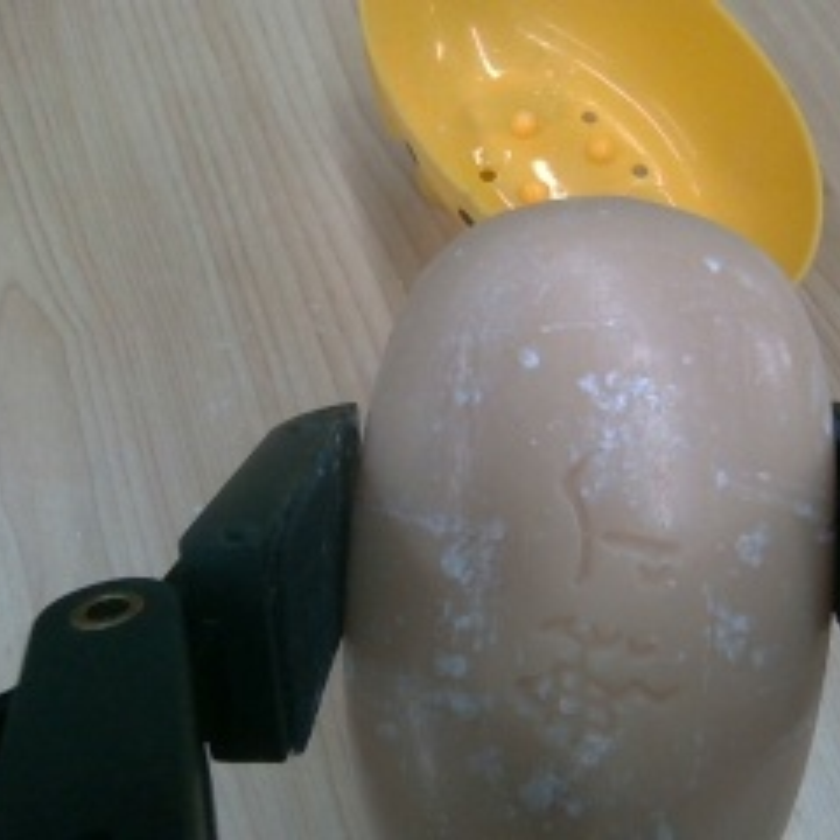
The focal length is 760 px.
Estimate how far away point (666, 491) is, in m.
0.069
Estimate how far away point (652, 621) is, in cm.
6.7
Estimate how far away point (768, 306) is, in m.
0.079
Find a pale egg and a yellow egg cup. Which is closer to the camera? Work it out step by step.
Pale egg: at (593, 544), depth ≈ 6.8 cm
Yellow egg cup: at (554, 96), depth ≈ 20.2 cm
Compare the depths: 6.8 < 20.2
Answer: pale egg
